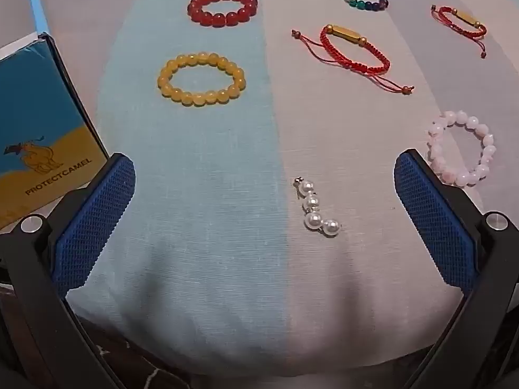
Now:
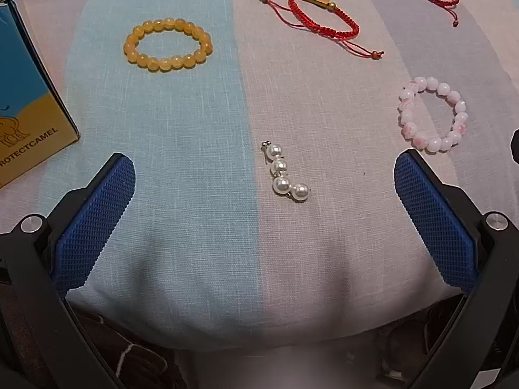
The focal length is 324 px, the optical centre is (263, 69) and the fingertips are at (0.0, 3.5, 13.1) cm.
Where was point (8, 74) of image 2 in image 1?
[45, 107]
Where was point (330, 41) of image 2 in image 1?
[361, 76]
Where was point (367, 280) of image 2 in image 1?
[392, 311]
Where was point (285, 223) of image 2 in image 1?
[315, 257]
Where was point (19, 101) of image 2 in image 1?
[54, 133]
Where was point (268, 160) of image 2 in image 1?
[301, 196]
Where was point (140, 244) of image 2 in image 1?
[170, 274]
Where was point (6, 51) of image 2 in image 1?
[42, 85]
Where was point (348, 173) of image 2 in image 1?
[377, 208]
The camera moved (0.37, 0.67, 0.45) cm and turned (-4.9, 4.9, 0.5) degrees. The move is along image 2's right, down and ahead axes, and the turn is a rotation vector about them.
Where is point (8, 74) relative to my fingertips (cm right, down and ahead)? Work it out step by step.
Same point in image 1: (45, 107)
Lens distortion: too large to triangulate
Depth: about 12.8 cm
Right of the camera: about -13.1 cm
Down from the camera: about 0.3 cm
Offset = (right, down, depth) - fingertips = (-13.1, 0.3, 12.8) - (0.0, 3.5, 13.1) = (-13.1, -3.2, -0.3) cm
Between the fingers? no
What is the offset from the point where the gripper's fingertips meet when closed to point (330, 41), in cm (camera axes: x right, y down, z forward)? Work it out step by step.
Same point in image 1: (361, 76)
Lens distortion: small
Corrected for the turn = (361, 76) rotated by (4.9, -4.9, -0.5) degrees = (332, 48)
Shift in y = 48 - 41 = 7 px, too small to triangulate
Depth: about 28.3 cm
Right of the camera = (x - centre x) * depth / focal length = (330 - 263) * 28.3 / 324 = 5.9 cm
Down from the camera = (y - centre y) * depth / focal length = (41 - 69) * 28.3 / 324 = -2.4 cm
Offset = (right, down, depth) - fingertips = (5.9, -2.4, 28.3) - (0.0, 3.5, 13.1) = (5.9, -5.9, 15.2) cm
Between the fingers? no
